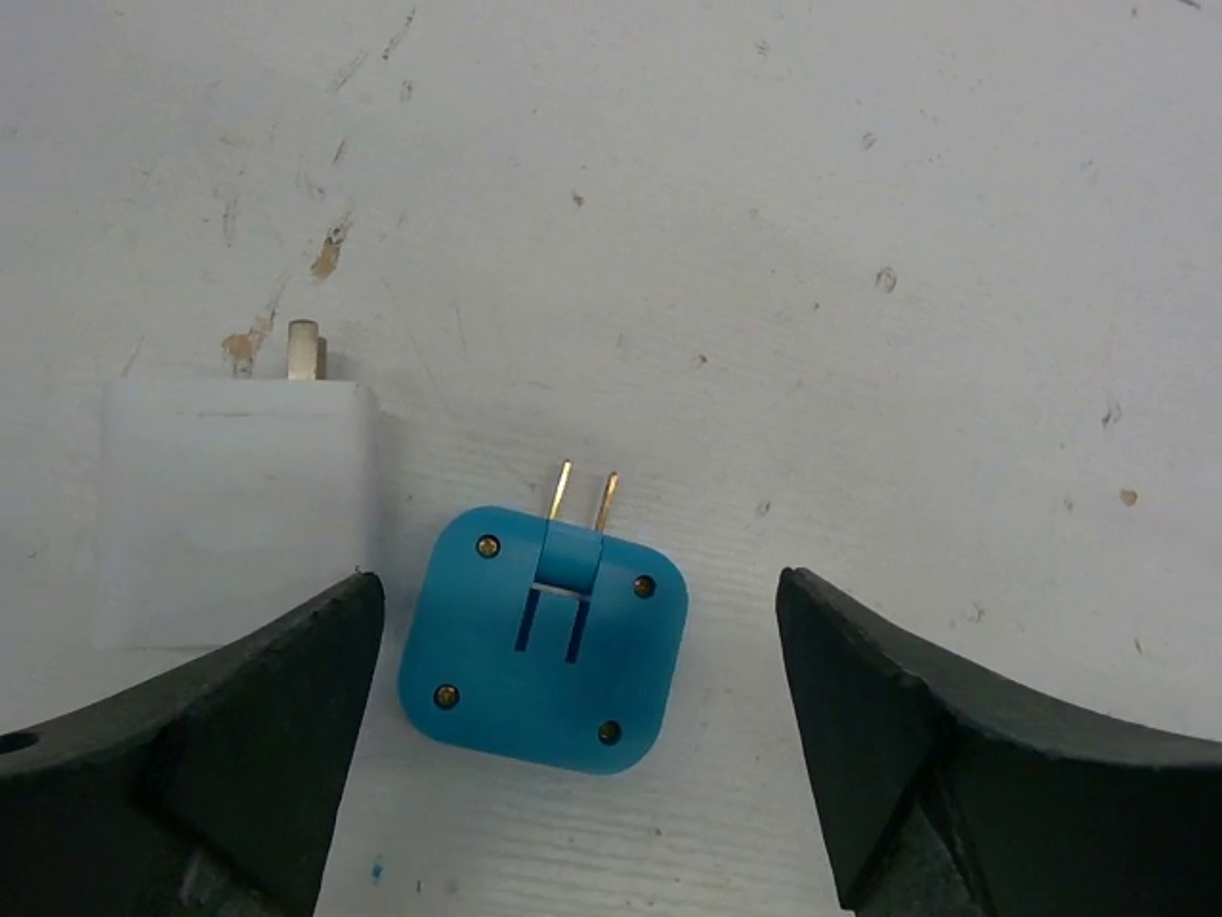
If the arm must approach the white adapter from the side without crossing over the blue two-prong plug in the image, should it come from the left or right? left
Were the wrist camera rolled upside down about its lens axis, would the white adapter show up to the left or right of the blue two-prong plug? right
